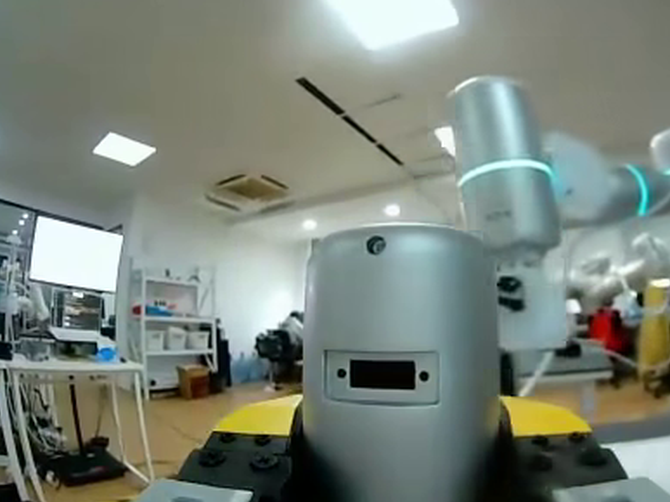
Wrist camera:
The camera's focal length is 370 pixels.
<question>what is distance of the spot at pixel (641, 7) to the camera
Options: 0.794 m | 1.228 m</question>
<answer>1.228 m</answer>
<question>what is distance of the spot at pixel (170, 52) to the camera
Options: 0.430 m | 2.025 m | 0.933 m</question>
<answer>2.025 m</answer>
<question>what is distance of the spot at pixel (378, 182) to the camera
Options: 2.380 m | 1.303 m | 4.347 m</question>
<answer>4.347 m</answer>
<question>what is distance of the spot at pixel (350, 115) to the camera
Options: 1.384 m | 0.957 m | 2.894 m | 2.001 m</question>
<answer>2.894 m</answer>
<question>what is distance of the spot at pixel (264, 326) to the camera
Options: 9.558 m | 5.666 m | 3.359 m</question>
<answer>5.666 m</answer>
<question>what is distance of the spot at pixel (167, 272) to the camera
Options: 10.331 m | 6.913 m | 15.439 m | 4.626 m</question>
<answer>4.626 m</answer>
